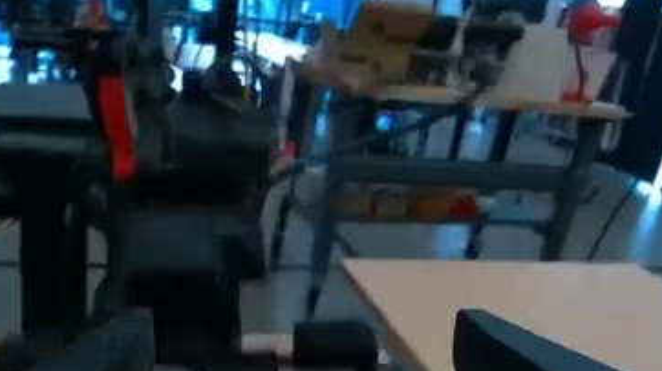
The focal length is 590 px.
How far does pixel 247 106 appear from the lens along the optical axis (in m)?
0.347

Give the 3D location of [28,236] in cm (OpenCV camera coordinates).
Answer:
(-48.6, 8.1, 89.0)

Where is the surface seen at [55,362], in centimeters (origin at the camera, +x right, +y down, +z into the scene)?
(-3.8, 2.4, 7.6)

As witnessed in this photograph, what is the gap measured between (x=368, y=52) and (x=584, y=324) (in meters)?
1.395

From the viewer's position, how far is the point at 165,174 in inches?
12.53

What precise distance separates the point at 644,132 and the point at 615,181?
0.445 m

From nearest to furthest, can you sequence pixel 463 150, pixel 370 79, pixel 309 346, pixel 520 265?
1. pixel 309 346
2. pixel 520 265
3. pixel 370 79
4. pixel 463 150

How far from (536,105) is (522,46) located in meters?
0.251

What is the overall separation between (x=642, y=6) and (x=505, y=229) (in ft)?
10.198

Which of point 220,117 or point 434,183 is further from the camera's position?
point 434,183

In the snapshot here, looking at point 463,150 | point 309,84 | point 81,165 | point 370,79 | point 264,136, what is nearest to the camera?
point 264,136

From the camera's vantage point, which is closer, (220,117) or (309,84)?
(220,117)

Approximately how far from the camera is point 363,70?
7.451 ft

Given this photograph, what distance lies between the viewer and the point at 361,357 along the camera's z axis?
0.296 m

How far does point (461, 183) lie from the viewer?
8.275 ft

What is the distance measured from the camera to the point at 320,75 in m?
2.285

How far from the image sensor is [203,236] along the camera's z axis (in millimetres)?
289

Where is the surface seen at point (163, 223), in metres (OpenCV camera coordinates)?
(-0.085, 0.019, 0.291)

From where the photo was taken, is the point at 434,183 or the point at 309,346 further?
the point at 434,183

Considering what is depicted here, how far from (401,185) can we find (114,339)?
2358mm

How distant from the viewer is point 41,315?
36.07 inches

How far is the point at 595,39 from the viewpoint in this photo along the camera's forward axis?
2.687m

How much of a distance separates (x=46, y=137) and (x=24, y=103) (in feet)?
0.572
